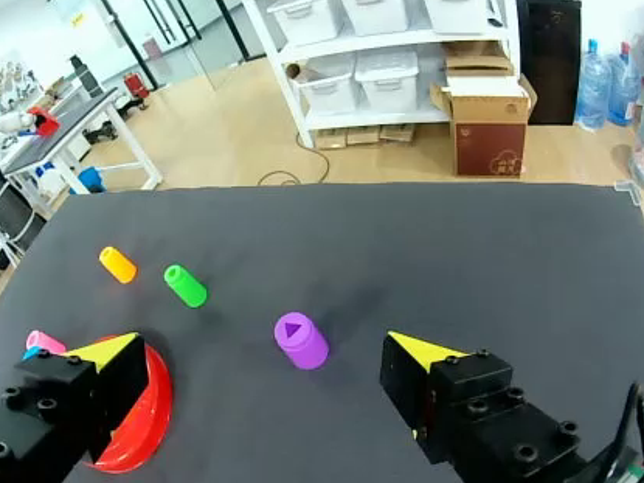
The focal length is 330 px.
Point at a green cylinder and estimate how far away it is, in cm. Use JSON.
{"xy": [177, 277], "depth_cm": 35.3}
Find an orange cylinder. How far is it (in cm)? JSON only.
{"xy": [115, 261], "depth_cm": 43.7}
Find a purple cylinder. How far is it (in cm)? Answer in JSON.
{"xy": [298, 336], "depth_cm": 24.5}
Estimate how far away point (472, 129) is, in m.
1.087
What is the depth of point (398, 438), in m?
0.206
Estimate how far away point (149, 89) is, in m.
4.474
